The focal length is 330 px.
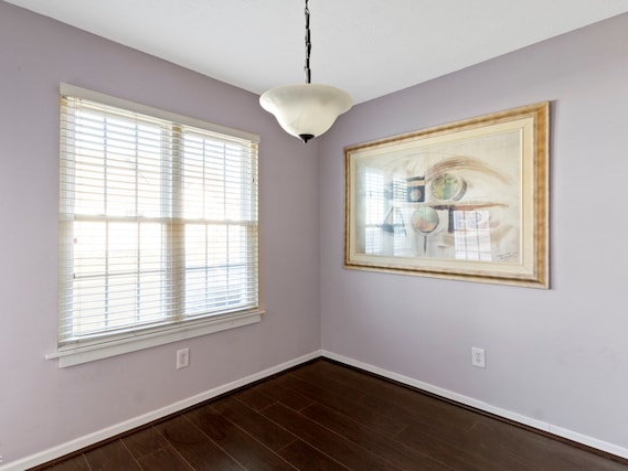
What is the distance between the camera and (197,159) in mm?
2466

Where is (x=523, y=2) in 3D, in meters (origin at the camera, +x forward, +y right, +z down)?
(1.80, 1.11, -1.24)

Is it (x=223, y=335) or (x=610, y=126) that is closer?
(x=610, y=126)

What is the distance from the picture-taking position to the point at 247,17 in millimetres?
1856

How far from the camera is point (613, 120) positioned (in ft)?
6.40

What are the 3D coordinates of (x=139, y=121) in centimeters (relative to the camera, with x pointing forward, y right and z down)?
(218, -116, -76)

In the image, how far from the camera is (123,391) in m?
2.09

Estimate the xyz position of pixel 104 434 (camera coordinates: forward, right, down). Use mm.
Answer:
(2004, -1291, 1222)

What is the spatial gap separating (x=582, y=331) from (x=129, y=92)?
3.21m

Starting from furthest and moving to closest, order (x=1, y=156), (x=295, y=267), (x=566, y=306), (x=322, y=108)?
(x=295, y=267), (x=566, y=306), (x=1, y=156), (x=322, y=108)

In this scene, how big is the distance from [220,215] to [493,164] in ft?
6.72

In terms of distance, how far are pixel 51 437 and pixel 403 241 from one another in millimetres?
2688

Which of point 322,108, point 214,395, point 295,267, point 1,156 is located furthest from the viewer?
point 295,267

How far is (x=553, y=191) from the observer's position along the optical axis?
7.01ft

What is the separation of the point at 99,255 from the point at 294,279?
167 centimetres

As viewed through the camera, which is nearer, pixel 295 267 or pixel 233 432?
pixel 233 432

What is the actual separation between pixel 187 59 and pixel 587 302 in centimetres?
302

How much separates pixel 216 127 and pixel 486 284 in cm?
232

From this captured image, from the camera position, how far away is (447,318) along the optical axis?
261 centimetres

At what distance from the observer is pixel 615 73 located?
1.95 metres

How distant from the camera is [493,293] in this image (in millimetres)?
2382

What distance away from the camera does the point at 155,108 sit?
7.33 ft

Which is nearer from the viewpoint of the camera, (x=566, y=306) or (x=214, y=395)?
(x=566, y=306)
